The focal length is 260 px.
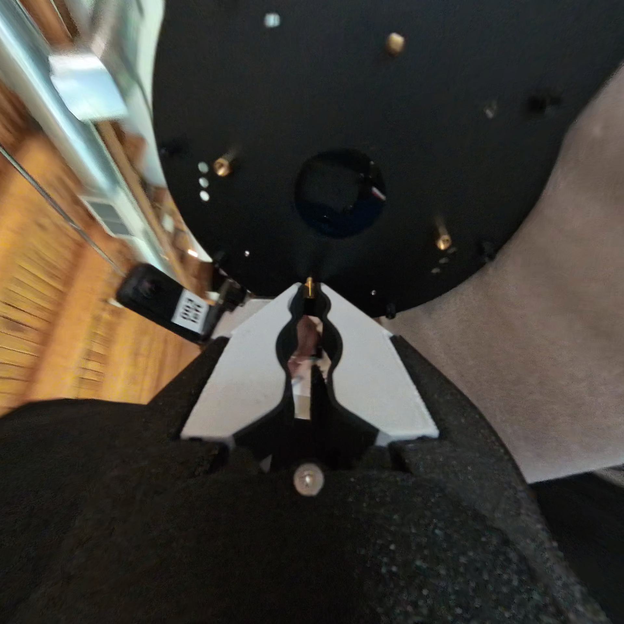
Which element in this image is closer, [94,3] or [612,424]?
[612,424]

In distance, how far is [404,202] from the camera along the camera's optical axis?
0.114m

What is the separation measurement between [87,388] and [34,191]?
236.8 centimetres

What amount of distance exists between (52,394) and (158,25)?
14.081 feet

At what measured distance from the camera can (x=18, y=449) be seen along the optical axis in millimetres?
237

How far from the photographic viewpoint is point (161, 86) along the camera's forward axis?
9.4 cm

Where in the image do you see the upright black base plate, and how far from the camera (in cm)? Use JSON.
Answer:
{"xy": [337, 101], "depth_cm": 9.2}

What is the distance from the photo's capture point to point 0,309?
2.275 metres

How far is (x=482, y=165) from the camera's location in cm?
10.1

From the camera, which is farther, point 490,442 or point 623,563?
point 623,563

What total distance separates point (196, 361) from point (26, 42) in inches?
118.52

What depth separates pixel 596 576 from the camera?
9.3 centimetres

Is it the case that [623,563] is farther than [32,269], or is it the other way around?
[32,269]

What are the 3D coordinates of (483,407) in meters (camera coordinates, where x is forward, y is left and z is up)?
(0.127, -0.083, -0.046)

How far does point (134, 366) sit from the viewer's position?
13.690 ft

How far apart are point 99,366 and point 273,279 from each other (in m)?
4.562

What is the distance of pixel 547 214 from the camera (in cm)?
10.3

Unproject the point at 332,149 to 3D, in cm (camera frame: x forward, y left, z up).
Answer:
(10.4, -0.8, 6.5)
